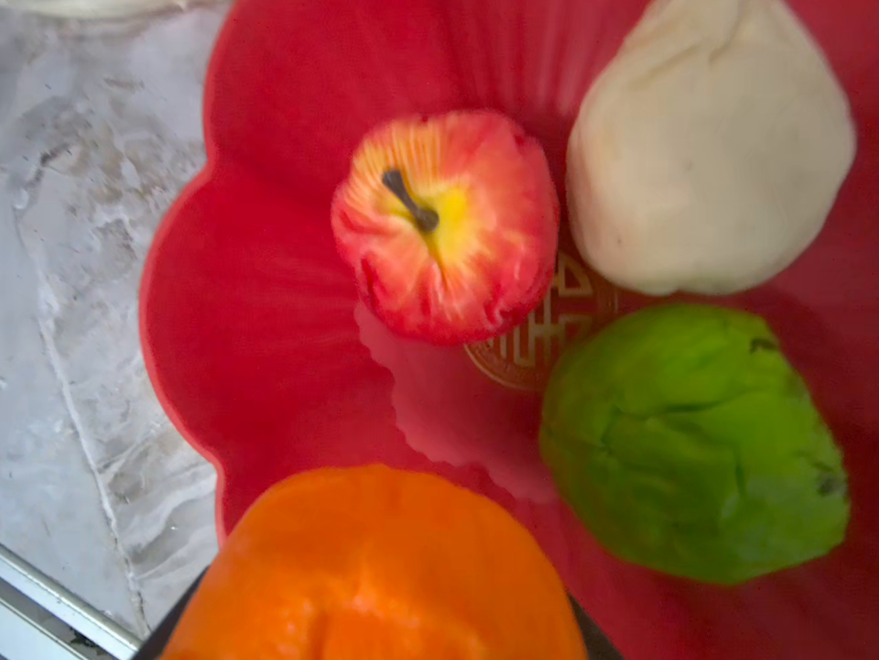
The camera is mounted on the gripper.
From the end effector fingertips to the red apple at pixel (x=446, y=197) it is 8.5 cm.
